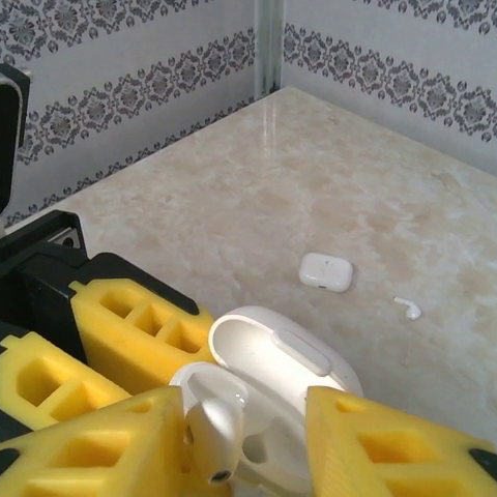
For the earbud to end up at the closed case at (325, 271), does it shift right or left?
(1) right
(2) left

1

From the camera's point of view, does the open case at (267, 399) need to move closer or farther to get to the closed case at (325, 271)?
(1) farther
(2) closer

1

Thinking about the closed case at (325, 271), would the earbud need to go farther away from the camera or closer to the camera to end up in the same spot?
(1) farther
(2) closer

1

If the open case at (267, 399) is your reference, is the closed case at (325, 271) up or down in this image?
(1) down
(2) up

2

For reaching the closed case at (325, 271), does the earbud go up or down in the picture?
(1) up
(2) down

1

